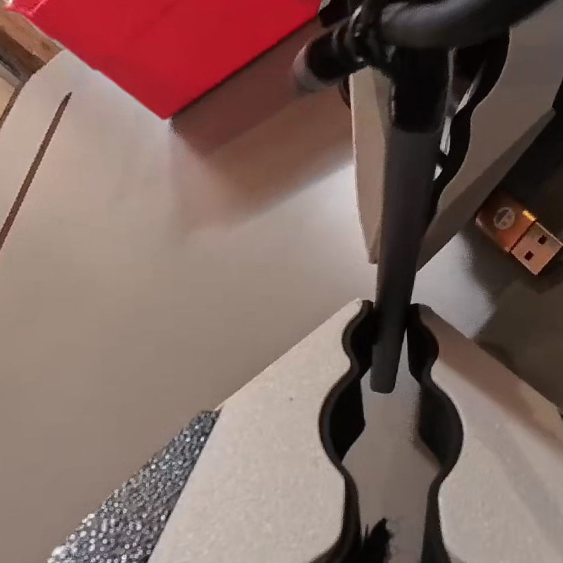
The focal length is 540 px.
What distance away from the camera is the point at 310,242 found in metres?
0.248

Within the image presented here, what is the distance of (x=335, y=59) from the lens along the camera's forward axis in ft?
0.320

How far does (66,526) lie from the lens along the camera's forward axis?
0.255m

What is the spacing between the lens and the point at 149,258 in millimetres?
344

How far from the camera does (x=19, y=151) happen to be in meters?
0.684

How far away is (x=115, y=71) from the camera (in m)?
0.407

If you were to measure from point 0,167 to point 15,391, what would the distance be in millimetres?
405

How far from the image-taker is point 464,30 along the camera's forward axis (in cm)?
6.9

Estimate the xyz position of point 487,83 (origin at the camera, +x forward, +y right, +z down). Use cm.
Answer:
(16.2, 6.2, -5.7)

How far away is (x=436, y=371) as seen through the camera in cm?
10.0

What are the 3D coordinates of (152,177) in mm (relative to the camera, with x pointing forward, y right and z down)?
(406, -80, -64)

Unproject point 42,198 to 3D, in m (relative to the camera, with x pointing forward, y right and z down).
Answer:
(0.538, -0.195, -0.063)

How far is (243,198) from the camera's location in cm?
30.9
